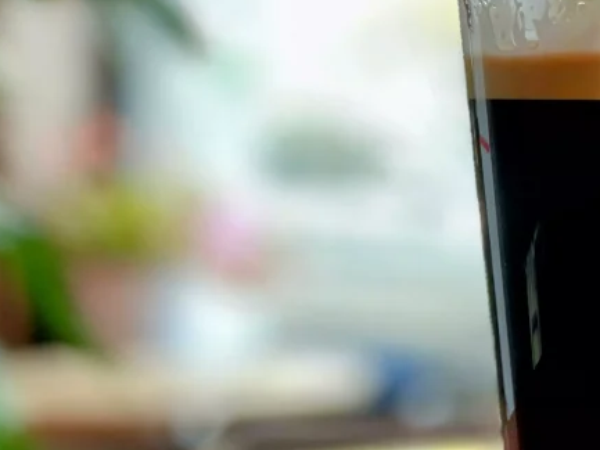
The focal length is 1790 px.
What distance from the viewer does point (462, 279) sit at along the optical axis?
3.57 m

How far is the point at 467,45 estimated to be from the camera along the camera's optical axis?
0.56 m

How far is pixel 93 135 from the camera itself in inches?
149

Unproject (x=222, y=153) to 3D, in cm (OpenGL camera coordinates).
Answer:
(-16, 15, -375)

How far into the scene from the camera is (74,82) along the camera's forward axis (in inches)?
151

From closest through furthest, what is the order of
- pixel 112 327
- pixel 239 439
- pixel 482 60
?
pixel 482 60, pixel 239 439, pixel 112 327

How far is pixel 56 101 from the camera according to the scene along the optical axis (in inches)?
150

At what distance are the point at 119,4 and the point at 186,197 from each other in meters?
2.13

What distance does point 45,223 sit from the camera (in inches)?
141

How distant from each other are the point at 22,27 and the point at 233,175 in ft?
1.75

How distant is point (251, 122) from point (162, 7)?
236 centimetres

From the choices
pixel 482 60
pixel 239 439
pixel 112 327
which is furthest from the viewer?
pixel 112 327

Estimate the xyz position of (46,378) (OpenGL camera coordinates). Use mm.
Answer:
(-457, -278, -3268)

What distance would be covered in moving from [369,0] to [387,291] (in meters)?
0.58

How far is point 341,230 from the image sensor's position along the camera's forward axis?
3663mm

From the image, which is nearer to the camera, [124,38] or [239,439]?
[239,439]

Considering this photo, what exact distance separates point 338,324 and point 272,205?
284mm

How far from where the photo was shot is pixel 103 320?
350 centimetres

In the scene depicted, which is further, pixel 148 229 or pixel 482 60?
pixel 148 229

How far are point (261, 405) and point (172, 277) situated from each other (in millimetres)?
466

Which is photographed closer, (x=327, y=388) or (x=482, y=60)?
(x=482, y=60)

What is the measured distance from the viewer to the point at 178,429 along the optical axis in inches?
132

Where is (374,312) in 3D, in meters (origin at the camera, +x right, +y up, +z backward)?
(0.15, -0.18, -3.62)
